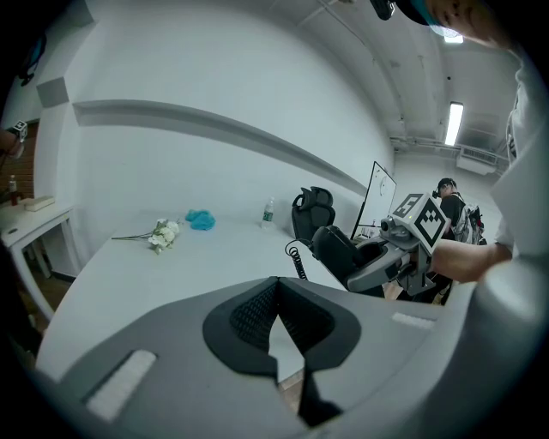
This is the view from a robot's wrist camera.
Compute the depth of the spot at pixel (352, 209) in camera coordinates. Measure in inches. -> It's roughly 86.5 in from the lens.
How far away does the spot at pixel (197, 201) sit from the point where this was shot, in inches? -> Looks like 36.8 in.
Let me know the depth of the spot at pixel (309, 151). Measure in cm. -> 122.5 cm.
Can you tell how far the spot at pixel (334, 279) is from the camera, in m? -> The camera is 0.483 m from the spot at pixel (334, 279).
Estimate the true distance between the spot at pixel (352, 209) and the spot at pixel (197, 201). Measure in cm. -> Straight line: 240.8 cm.
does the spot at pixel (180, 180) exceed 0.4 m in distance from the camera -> Yes.
